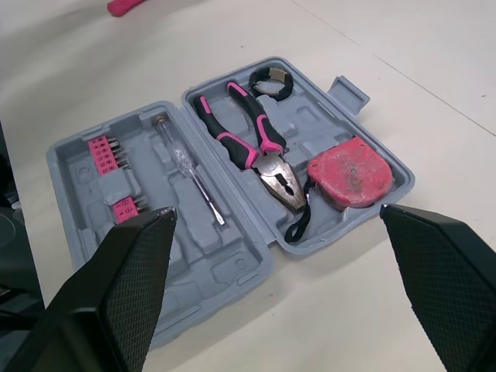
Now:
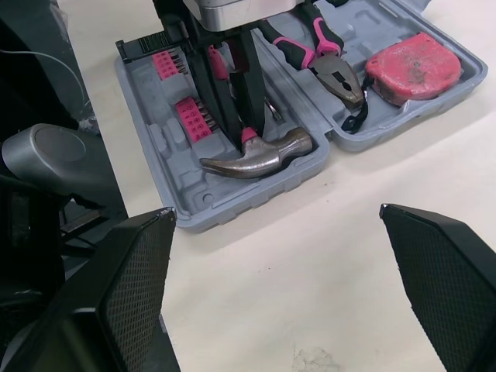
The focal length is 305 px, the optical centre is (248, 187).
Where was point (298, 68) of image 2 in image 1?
[242, 168]
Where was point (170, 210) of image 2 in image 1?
on the gripper
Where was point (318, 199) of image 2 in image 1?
[262, 316]
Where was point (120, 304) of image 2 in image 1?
on the gripper
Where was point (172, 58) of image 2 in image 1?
[112, 149]
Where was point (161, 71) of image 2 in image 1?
[99, 165]
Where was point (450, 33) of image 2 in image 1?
[381, 132]
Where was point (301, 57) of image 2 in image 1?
[244, 156]
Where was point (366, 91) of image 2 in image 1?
[308, 194]
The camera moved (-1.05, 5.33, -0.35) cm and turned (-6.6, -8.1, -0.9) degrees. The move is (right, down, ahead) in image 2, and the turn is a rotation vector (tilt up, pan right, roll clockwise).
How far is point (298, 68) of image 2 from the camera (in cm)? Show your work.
Same point in image 1: (242, 168)
Lens distortion: small
Without the rotation = (242, 168) rotated by (6.6, 8.1, 0.9) degrees = (286, 132)
Parallax in y = 132 - 68 = 64 px
Pixels from centre = 132 - 187 = -55 px
Depth = (focal length * move down - pixels from centre * move ahead) / parallax = (305 * 5.33 - (-55) * (-0.35)) / 64 = (1625.65 - 19.25) / 64 = 1606.4 / 64 = 25.1 cm
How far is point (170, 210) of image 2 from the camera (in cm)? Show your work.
Same point in image 1: it moves with the camera, so can't triangulate
Depth ~ 10.0 cm
